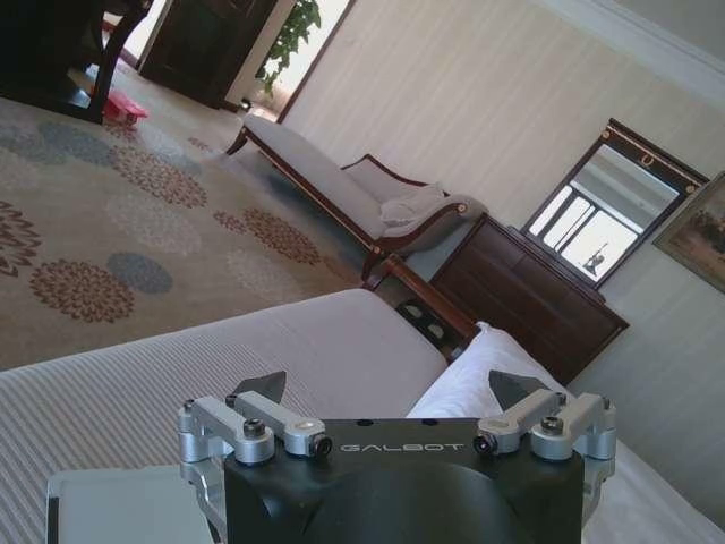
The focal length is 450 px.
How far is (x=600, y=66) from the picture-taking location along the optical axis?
3.161 metres

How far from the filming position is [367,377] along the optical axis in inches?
45.99

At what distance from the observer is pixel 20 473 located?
50.9 cm

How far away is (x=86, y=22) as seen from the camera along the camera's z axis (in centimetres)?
243.4

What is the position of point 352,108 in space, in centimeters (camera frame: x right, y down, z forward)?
(-10.8, -149.4, 393.2)

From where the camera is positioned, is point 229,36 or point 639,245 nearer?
point 639,245

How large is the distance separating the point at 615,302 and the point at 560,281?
2.072 ft

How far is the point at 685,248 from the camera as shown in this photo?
9.904ft

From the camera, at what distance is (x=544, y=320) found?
117.08 inches

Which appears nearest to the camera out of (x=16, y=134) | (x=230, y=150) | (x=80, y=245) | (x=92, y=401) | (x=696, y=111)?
(x=92, y=401)

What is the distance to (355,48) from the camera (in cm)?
388.5

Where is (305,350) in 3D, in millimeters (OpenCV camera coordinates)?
(-146, 178, 1090)

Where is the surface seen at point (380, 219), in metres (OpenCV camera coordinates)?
(0.107, -0.416, 3.191)

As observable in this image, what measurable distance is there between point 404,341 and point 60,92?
231.5 cm

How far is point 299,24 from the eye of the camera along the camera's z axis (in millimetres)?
5100

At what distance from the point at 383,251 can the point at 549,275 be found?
111.5 centimetres

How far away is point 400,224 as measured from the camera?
3.131m

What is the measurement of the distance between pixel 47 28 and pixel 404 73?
8.125 feet

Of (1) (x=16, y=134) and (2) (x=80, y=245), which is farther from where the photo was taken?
(1) (x=16, y=134)

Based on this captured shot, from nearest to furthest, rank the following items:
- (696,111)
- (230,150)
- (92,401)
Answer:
(92,401) → (696,111) → (230,150)

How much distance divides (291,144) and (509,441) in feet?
11.831

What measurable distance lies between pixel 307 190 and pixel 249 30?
6.790ft
